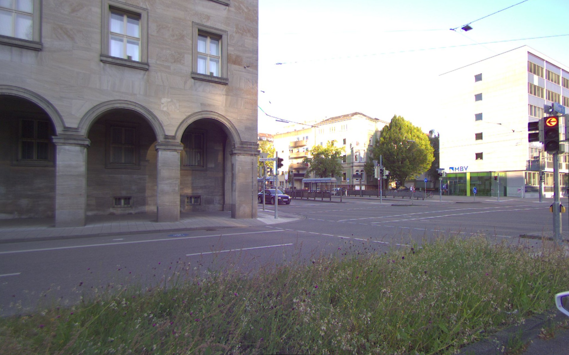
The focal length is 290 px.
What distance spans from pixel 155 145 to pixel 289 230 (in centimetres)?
701

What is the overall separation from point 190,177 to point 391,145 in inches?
1808

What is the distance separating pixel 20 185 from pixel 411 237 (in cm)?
1654

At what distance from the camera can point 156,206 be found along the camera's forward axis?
13.0m

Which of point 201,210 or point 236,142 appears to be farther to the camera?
point 201,210

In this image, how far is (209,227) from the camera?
12094 millimetres

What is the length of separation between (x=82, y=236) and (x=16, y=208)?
627 centimetres

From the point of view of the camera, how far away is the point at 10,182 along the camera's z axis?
514 inches

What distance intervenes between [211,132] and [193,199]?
13.1 feet

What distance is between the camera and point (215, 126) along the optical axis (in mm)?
17793

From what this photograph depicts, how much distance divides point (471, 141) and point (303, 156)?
36.6m

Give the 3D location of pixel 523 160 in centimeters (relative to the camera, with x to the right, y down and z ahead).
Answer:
(3195, -252, 3934)

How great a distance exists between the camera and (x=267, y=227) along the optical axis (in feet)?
38.6

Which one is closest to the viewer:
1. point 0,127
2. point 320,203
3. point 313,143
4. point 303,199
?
point 0,127

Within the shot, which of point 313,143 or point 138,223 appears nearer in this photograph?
point 138,223

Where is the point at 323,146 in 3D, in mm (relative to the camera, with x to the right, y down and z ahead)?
(7730, -6760, 61713)

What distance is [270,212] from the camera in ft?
56.0

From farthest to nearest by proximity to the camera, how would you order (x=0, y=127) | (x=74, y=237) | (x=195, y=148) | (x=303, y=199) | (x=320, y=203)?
(x=303, y=199) → (x=320, y=203) → (x=195, y=148) → (x=0, y=127) → (x=74, y=237)

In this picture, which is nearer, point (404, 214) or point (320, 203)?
point (404, 214)

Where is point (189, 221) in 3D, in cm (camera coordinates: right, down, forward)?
(-427, 176, 1278)

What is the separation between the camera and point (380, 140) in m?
58.0

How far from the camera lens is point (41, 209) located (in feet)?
44.6

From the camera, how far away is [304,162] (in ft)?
239
